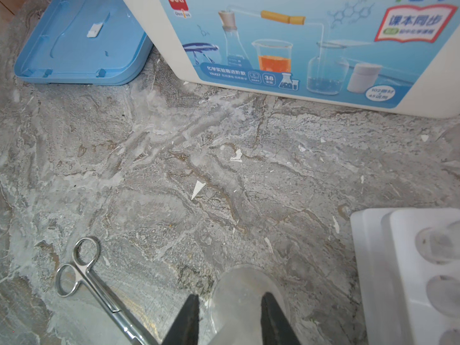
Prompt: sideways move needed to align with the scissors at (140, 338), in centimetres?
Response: 7.2 to the left

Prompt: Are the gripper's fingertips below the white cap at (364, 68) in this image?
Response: yes

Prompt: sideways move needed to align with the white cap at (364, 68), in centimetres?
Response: 9.5 to the right

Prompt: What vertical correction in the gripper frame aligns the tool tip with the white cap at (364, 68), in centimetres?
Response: 8.9 up

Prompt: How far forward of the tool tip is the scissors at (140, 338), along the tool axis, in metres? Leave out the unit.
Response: 0.042

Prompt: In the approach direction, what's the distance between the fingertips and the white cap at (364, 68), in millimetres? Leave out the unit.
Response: 99

